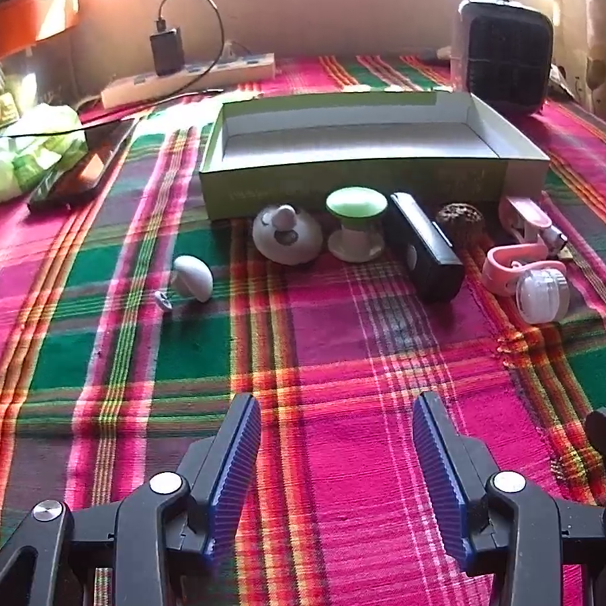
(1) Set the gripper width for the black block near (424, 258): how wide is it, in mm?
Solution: 25
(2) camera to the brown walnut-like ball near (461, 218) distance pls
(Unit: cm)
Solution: 22.4
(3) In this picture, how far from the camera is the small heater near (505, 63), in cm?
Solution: 37.0
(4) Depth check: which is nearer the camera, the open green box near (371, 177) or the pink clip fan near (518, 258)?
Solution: pink clip fan
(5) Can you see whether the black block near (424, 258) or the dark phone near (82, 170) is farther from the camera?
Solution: dark phone
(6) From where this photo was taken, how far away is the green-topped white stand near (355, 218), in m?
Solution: 0.210
